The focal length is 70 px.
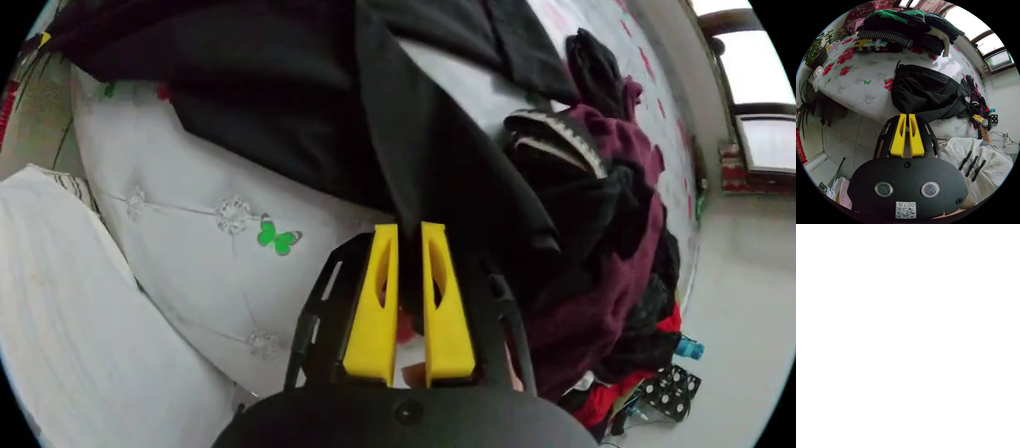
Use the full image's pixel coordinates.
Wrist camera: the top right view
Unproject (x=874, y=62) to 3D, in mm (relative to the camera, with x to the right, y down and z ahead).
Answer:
(-246, -361, 339)

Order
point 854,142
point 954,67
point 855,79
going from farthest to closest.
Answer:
point 854,142 > point 954,67 > point 855,79

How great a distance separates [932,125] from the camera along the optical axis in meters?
0.401

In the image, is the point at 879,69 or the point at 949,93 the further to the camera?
the point at 949,93

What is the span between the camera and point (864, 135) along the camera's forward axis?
44.33 inches

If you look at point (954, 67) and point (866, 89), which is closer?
point (866, 89)

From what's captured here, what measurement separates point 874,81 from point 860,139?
1.325 m

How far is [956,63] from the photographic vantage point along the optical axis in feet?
2.093

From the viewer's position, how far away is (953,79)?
1.758 ft

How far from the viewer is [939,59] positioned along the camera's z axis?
520 millimetres

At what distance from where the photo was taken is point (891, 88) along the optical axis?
357 millimetres

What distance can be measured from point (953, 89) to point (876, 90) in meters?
0.620

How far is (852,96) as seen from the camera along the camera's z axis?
28.8 cm

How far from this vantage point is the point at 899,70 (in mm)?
378

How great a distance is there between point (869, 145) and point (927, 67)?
1575 mm

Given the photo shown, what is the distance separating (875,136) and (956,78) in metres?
1.621

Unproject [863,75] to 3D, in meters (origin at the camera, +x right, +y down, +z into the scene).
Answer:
(-0.290, -0.243, 0.314)
